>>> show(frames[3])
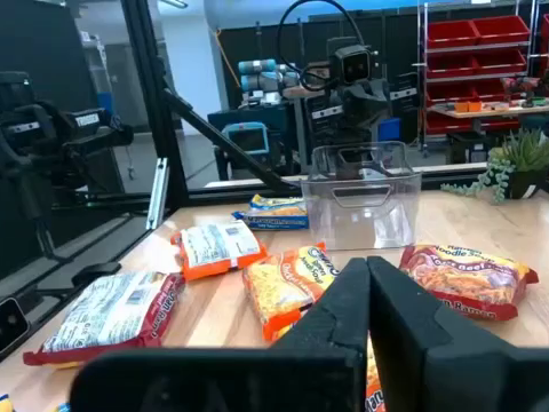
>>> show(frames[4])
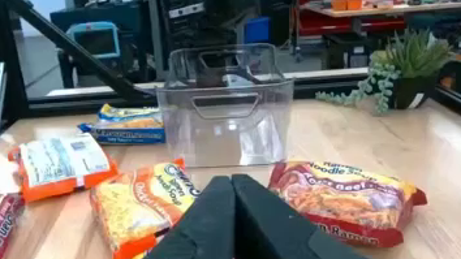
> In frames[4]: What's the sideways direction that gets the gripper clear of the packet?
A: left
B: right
A
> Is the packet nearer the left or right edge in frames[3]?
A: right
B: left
A
